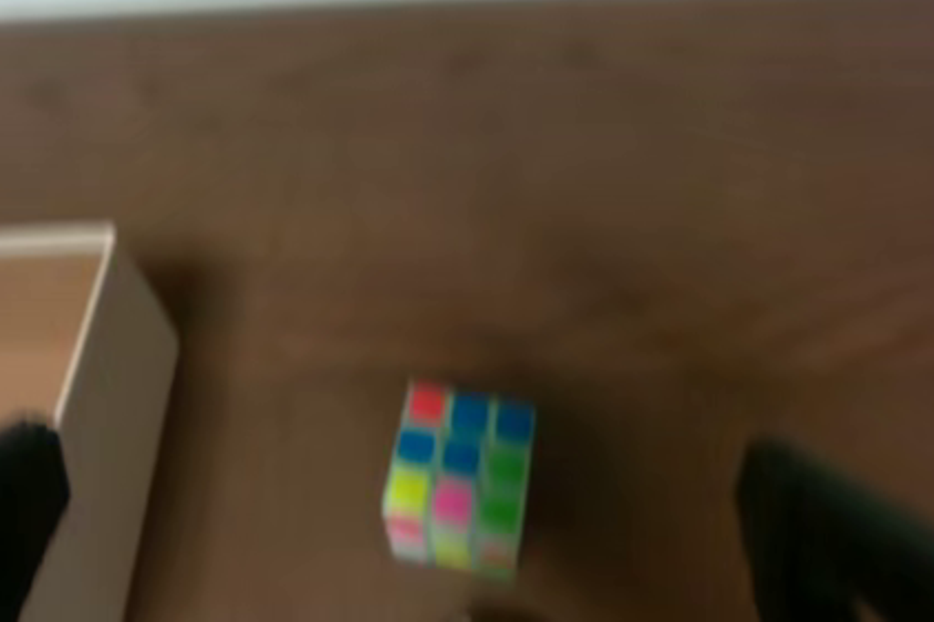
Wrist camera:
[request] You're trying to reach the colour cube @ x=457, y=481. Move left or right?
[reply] Right.
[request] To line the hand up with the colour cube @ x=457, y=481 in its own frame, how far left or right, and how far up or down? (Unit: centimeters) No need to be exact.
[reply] 2cm right, 14cm down.
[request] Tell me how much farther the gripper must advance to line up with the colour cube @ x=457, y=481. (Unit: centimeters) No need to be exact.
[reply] 15cm.
